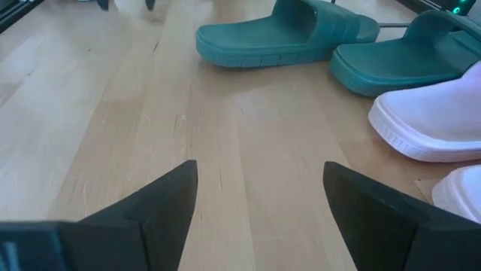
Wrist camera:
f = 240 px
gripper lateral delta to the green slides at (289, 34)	5.3 centimeters right
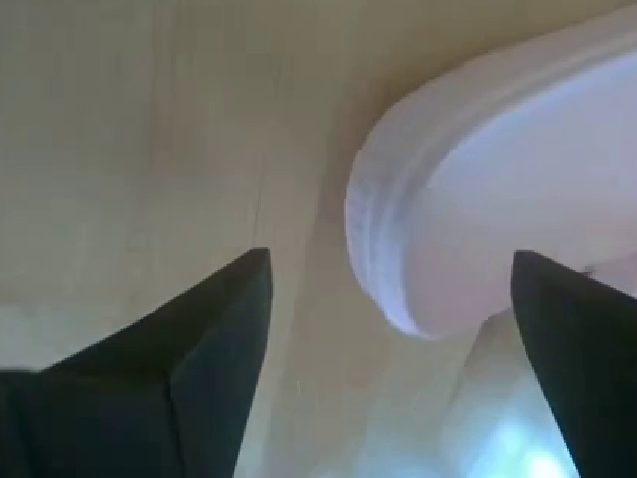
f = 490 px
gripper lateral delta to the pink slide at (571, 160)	6.3 centimeters right
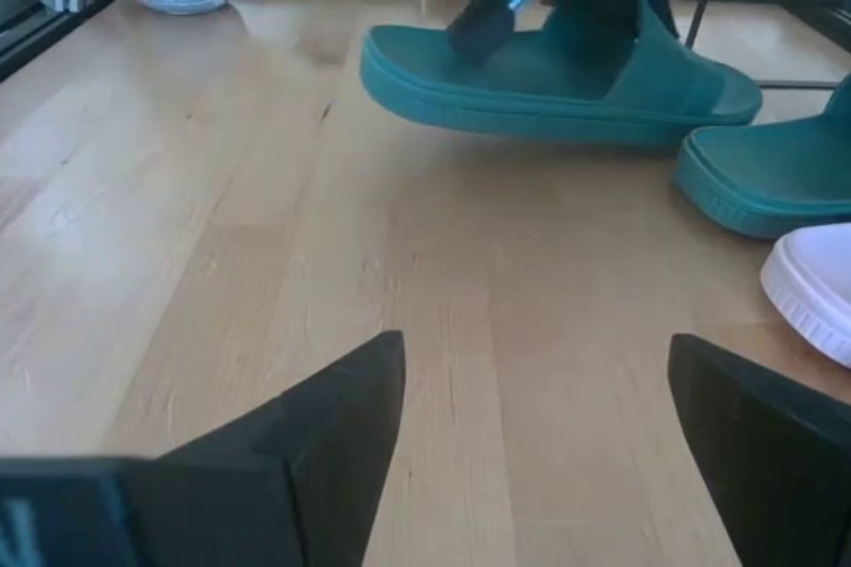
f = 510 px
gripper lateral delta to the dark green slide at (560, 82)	3.0 centimeters right
